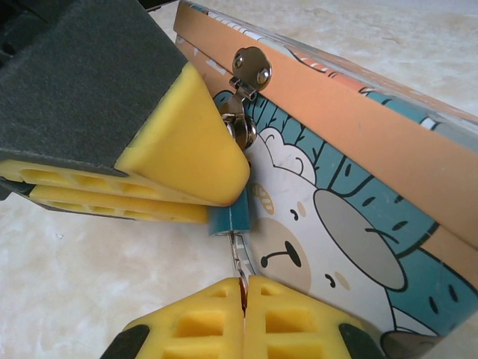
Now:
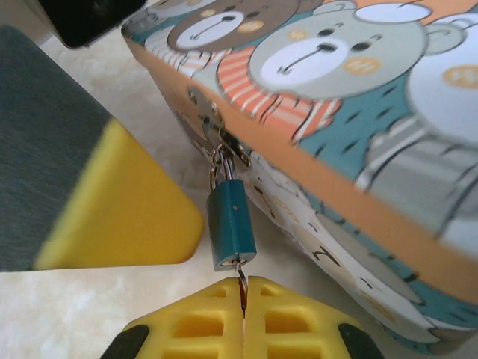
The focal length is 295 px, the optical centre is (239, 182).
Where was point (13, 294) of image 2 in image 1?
[37, 279]
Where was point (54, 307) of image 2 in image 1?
[86, 293]
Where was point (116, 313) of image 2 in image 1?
[153, 300]
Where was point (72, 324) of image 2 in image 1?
[108, 308]
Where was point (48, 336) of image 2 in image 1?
[83, 317]
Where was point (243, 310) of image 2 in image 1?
on the gripper
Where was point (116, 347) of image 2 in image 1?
on the gripper
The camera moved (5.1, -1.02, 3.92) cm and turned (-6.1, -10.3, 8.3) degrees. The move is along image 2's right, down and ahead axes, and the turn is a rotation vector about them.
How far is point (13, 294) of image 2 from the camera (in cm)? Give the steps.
In image 1: (37, 279)
Lens distortion: small
With the camera's turn undone = (37, 279) rotated by (6.1, 10.3, -8.3) degrees = (123, 259)
Parallax in x = 123 - 13 = 110 px
Pixels from centre = 123 - 239 = -116 px
Depth = (focal length × move right - pixels from centre × move ahead) / parallax = (295 × 5.1 - (-116) × 3.92) / 110 = (1504.5 - (-454.72)) / 110 = 1959.22 / 110 = 17.8 cm
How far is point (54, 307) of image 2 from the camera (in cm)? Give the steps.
In image 1: (86, 293)
Lens distortion: small
With the camera's turn undone = (86, 293) rotated by (6.1, 10.3, -8.3) degrees = (165, 267)
Parallax in x = 165 - 54 = 111 px
Pixels from centre = 165 - 239 = -74 px
Depth = (focal length × move right - pixels from centre × move ahead) / parallax = (295 × 5.1 - (-74) × 3.92) / 111 = (1504.5 - (-290.08)) / 111 = 1794.58 / 111 = 16.2 cm
